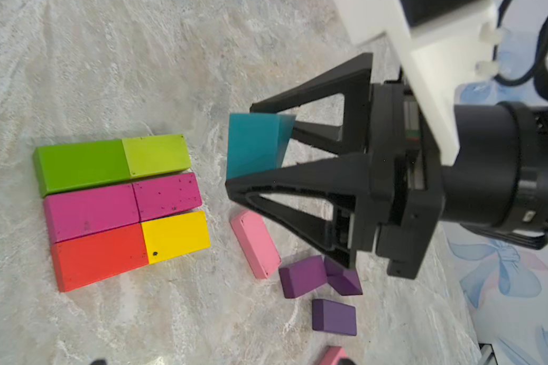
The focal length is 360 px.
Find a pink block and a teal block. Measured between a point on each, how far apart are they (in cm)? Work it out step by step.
Pink block: pixel (247, 224), depth ≈ 33.3 cm
Teal block: pixel (257, 131), depth ≈ 20.0 cm
Offset across the image ≈ 6.7 cm
Depth offset = 33.3 - 20.0 = 13.3 cm
Distance = √(offset across the image² + depth offset²) = √(6.7² + 13.3²) = 14.9 cm
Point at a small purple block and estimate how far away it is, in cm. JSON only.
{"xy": [332, 314], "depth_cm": 37.6}
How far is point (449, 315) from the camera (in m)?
0.584
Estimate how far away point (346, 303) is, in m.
0.396
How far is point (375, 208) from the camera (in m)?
0.155
